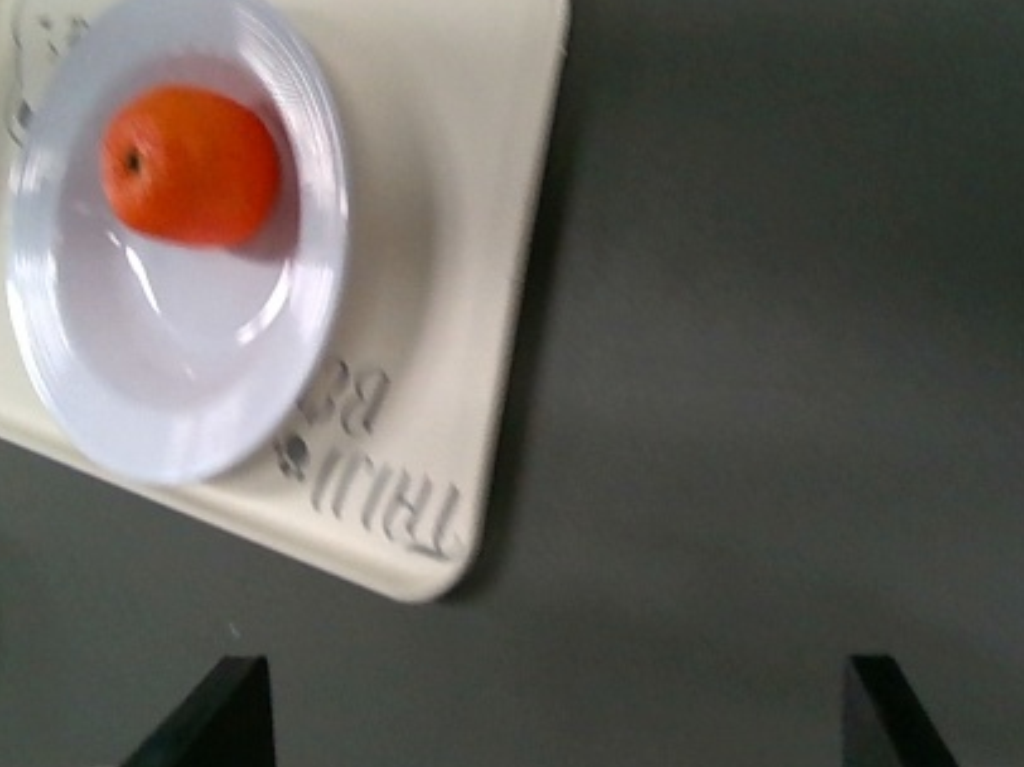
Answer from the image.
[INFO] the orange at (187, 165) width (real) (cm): 7.2
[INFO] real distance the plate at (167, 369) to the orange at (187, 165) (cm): 12.0
